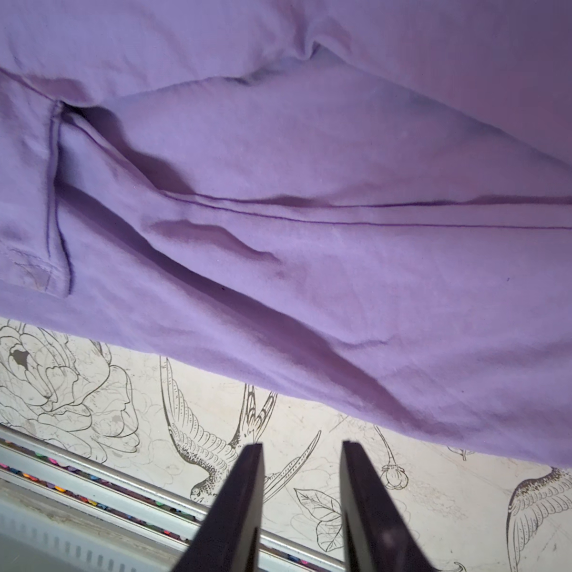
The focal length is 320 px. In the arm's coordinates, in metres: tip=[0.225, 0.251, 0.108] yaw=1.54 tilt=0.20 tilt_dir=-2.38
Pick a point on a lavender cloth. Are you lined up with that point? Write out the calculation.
Lavender cloth: pixel (428, 217)
Going straight down, the gripper lands at: (327, 317)
Offset right in the picture ≈ 0.048 m
Offset up in the picture ≈ 0.056 m
Picture right, in the arm's axes = (cos(yaw), sin(yaw)) = (cos(1.54), sin(1.54)) = (0.031, 1.000)
Picture up, in the arm's axes = (-sin(yaw), cos(yaw)) = (-1.000, 0.031)
Move = offset right × picture right + offset up × picture up = 0.048 × (0.031, 1.000) + 0.056 × (-1.000, 0.031) = (-0.055, 0.050) m
Target = tip + move = (0.225, 0.251) + (-0.055, 0.050) = (0.170, 0.301) m
Length of the move = √((-0.055)² + 0.050²) = 0.074 m
Lined up (within 0.02 m)? 0.074 ≥ 0.02, so no
